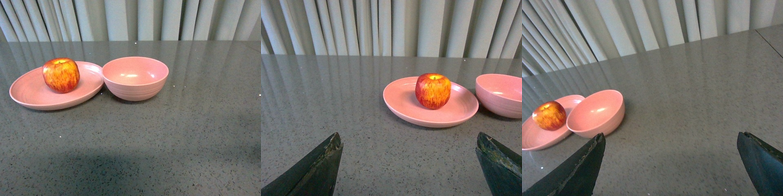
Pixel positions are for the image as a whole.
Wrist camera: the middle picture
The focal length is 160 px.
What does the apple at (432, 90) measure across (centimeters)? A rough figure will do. around 7 centimeters
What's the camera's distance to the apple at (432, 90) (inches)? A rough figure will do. around 12 inches
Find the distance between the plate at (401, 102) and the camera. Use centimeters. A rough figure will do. around 36 centimeters
